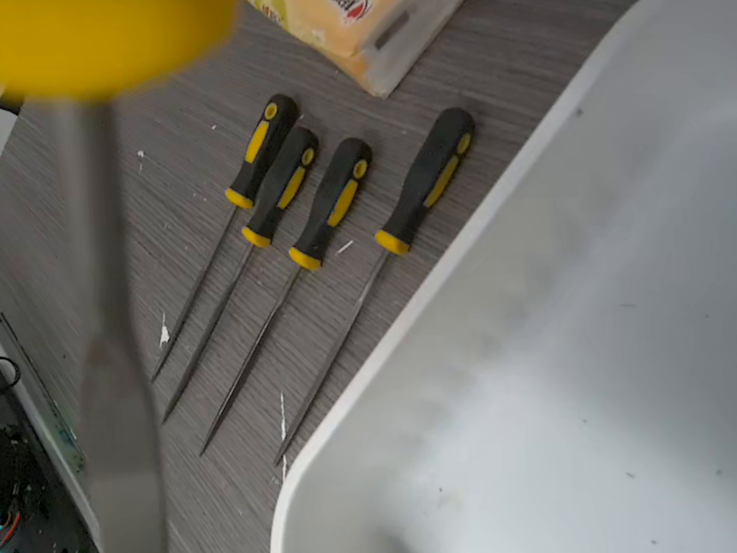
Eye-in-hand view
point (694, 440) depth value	20.7 centimeters
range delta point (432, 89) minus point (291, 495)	9.5 centimeters
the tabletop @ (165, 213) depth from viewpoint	36.3 centimeters
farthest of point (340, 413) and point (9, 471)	Point (9, 471)
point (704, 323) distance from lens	21.3 centimeters
